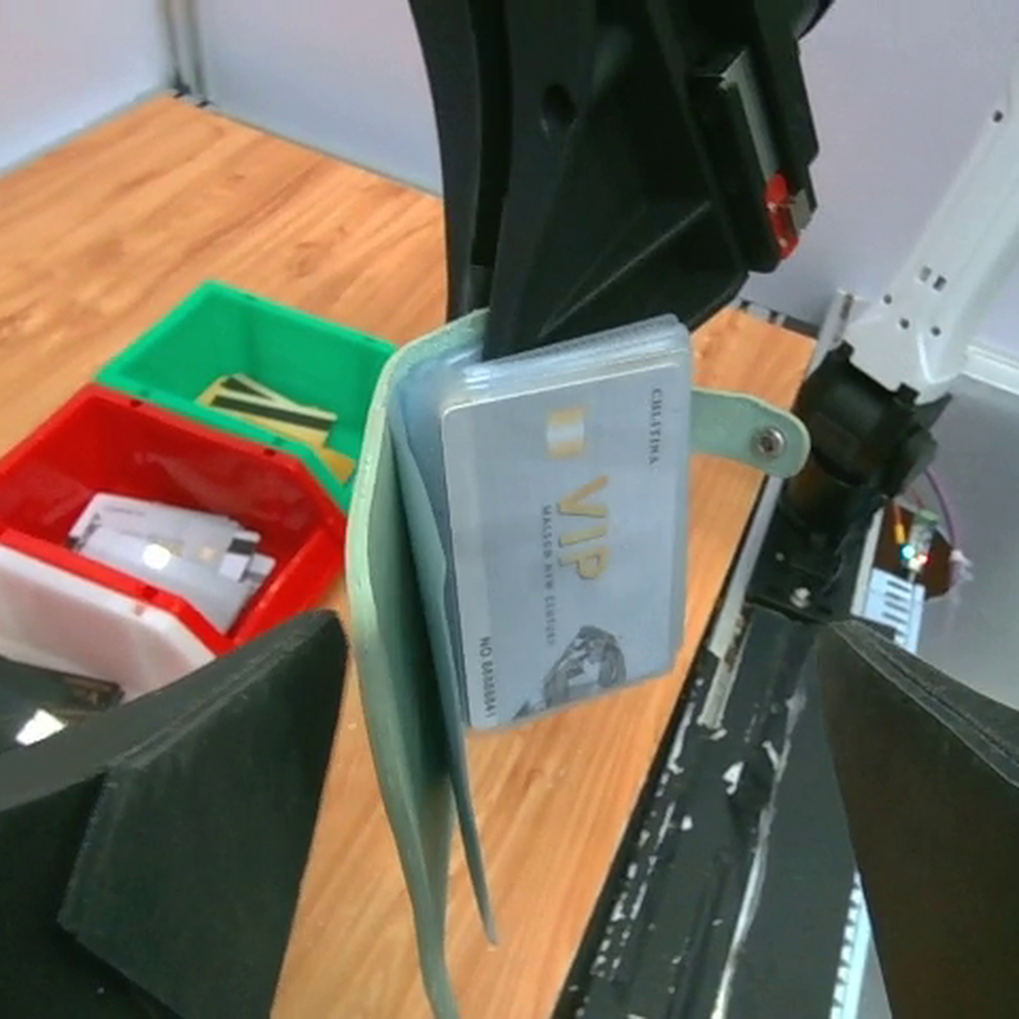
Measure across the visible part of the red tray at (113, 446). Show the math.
Real span ~ 18.5 cm
Edge pixels: (22, 441), (325, 589)
Span in the image = sqrt((325 - 22)**2 + (589 - 441)**2) = 337 px
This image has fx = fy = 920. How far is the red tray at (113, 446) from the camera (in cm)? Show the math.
Distance = focal length * real span / span in the image = 920 * 18.5 / 337 = 50.5 cm
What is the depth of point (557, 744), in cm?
52.5
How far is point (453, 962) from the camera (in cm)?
43.9
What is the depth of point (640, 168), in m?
0.19
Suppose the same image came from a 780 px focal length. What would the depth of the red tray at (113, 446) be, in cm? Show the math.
Distance = focal length * real span / span in the image = 780 * 18.5 / 337 = 42.8 cm
